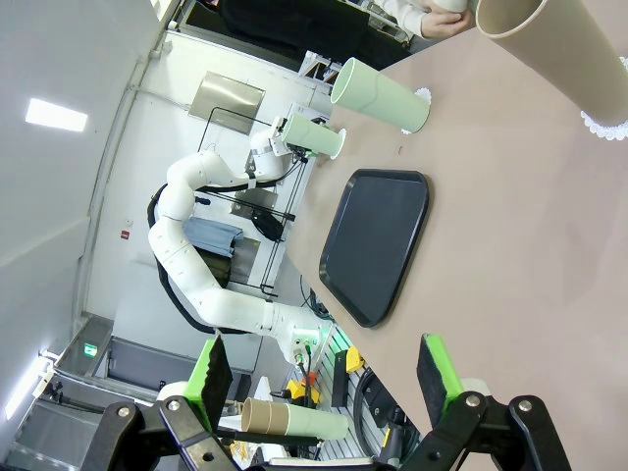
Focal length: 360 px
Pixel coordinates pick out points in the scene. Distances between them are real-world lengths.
### What is the Euclidean distance between the point at column 235, row 44 and the point at column 239, row 23?
2168 mm.

### i need the depth for the point at column 545, row 28
174 mm.

### How far does the point at column 235, row 44 lie from the point of view of this shot?
3908 mm.

### What's the range from the camera to the point at column 239, row 23?
2058 mm.

